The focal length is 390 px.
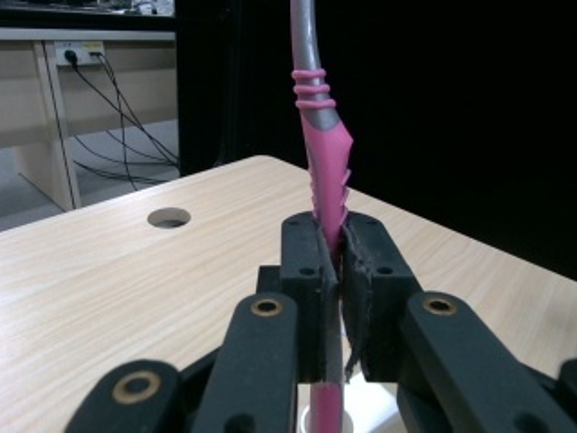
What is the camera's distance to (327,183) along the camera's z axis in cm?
9.4

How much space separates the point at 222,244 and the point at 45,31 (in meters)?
1.27

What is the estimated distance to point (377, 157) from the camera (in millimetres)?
847

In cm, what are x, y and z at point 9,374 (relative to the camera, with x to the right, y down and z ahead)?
(-18.9, 10.7, 26.9)

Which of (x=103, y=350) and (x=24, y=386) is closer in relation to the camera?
(x=24, y=386)

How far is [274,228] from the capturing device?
0.47 metres

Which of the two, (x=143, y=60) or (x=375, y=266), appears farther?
(x=143, y=60)

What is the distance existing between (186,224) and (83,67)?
1.31m

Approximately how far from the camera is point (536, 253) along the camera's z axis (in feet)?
2.27

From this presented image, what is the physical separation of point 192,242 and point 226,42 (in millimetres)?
958

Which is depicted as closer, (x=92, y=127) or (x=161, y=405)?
(x=161, y=405)

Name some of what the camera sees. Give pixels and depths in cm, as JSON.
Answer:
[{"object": "pink-and-grey plastic toothbrush", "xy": [325, 172], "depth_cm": 9.3}]

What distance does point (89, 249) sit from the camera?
1.304 ft

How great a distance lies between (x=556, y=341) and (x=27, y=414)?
1.391 ft

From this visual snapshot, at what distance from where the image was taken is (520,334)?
35.6 centimetres

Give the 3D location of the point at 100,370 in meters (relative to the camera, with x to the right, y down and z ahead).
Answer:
(-0.133, 0.109, 0.278)

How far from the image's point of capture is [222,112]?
132.2 centimetres

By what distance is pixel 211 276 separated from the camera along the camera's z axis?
0.38 metres
